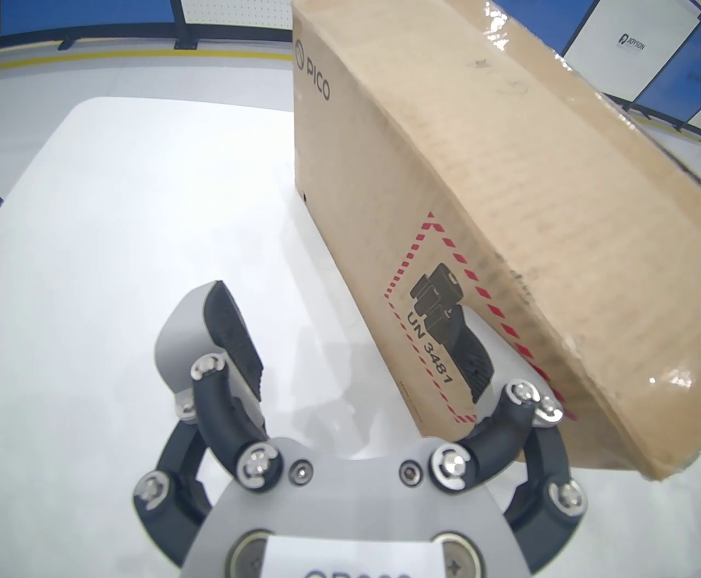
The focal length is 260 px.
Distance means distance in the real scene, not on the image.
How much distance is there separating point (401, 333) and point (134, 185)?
0.32 metres

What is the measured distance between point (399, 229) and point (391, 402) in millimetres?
149

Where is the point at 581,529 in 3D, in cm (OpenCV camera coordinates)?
(19.2, 20.4, 19.5)

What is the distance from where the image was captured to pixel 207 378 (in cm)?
7.7

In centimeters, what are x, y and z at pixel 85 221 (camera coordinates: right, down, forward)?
(-26.7, -6.6, 24.1)

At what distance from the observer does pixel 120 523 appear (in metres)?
0.15

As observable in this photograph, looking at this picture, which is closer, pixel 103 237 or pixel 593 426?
pixel 593 426

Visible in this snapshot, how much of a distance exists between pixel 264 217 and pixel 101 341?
18.0cm

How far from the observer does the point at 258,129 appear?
13.61 inches

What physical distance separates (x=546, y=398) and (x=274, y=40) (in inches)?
93.29

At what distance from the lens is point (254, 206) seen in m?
0.29

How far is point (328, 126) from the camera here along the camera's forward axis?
6.78 inches

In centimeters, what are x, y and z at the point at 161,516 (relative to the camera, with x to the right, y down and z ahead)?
(-4.8, 5.6, 5.9)

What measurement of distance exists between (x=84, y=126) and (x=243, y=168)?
213mm

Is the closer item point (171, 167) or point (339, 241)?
point (339, 241)

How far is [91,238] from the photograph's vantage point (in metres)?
0.23

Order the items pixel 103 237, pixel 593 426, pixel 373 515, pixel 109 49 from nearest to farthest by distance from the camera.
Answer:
1. pixel 373 515
2. pixel 593 426
3. pixel 103 237
4. pixel 109 49

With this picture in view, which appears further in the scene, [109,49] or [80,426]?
[109,49]

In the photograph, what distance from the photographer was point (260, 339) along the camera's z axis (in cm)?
22.2

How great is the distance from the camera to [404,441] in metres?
0.20

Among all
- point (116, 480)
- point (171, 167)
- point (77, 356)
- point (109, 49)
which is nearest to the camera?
point (116, 480)

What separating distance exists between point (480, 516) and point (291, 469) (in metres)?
0.04

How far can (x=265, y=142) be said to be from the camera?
0.34 m
